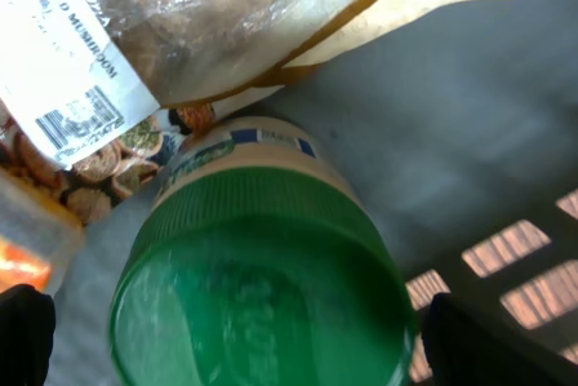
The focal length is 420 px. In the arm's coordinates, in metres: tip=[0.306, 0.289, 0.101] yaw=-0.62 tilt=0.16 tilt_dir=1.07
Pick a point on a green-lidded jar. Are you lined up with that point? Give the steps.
Green-lidded jar: pixel (261, 309)
Where the gripper would land: (230, 310)
Offset right in the picture ≈ 0.006 m
Offset up in the picture ≈ 0.010 m
Picture right, in the arm's axes = (cos(yaw), sin(yaw)) = (cos(-0.62), sin(-0.62)) = (0.814, -0.581)
Picture up, in the arm's axes = (-sin(yaw), cos(yaw)) = (0.581, 0.814)
Move = offset right × picture right + offset up × picture up = 0.006 × (0.814, -0.581) + 0.010 × (0.581, 0.814) = (0.011, 0.005) m
New position = tip + move = (0.306, 0.289) + (0.011, 0.005) = (0.317, 0.294) m
Length of the move = √(0.011² + 0.005²) = 0.012 m
Lined up (within 0.02 m)? 0.012 < 0.02, so yes
